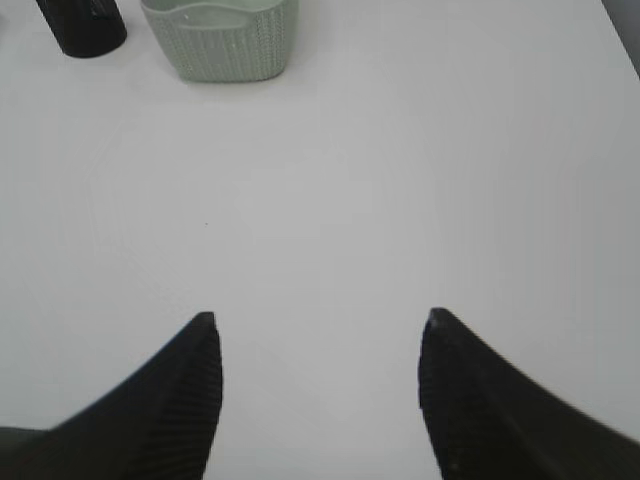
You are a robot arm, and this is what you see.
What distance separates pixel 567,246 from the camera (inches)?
15.8
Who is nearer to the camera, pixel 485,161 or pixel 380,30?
pixel 485,161
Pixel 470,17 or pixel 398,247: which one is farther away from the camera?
pixel 470,17
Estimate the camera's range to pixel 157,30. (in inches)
18.9
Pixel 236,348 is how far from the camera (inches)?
14.3
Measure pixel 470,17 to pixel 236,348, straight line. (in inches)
18.8
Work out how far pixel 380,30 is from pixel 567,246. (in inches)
13.2
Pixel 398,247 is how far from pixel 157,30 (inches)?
12.4
